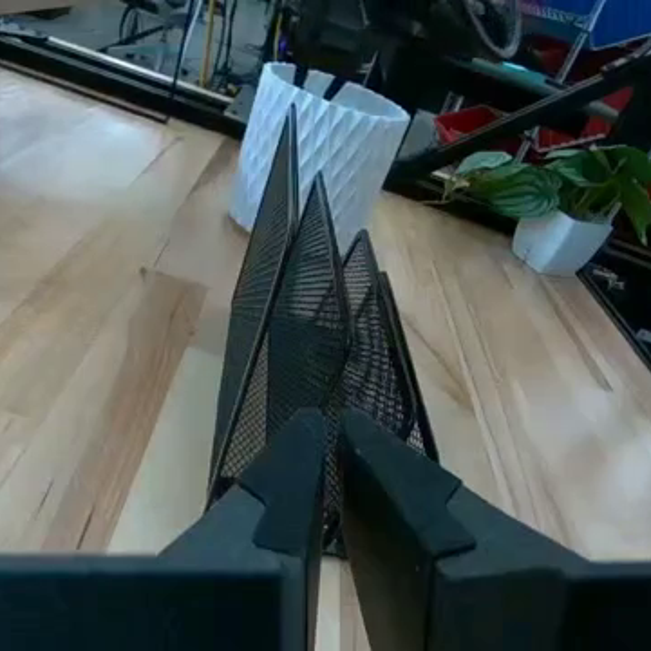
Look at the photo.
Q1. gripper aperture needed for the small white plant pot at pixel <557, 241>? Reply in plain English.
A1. That'd be about 8.9 centimetres.

